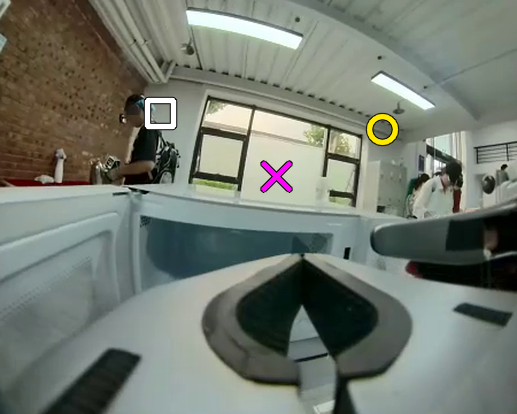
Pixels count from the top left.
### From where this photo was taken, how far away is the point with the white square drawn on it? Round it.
approximately 2.5 m

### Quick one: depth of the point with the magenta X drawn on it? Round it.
approximately 3.0 m

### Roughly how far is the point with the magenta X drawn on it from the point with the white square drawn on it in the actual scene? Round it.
approximately 2.3 m

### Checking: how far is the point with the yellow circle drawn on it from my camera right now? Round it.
approximately 2.7 m

